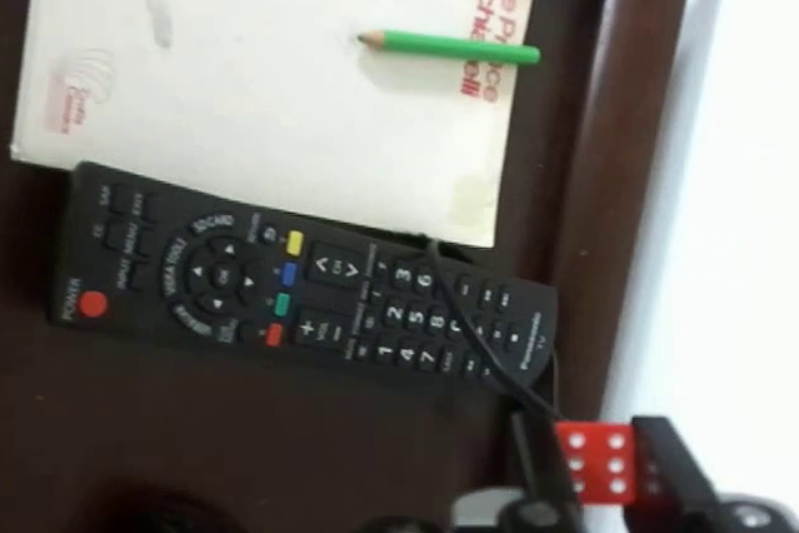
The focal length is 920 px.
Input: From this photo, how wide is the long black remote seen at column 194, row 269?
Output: 50 millimetres.
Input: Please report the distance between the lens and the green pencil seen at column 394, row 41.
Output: 338 millimetres.
